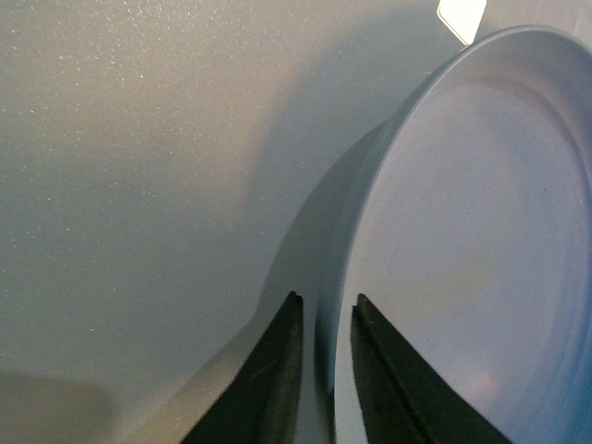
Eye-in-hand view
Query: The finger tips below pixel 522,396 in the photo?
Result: No.
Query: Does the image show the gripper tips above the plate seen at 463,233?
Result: No.
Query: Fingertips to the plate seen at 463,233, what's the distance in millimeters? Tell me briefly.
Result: The plate seen at 463,233 is located 73 millimeters from the end effector's fingertips.
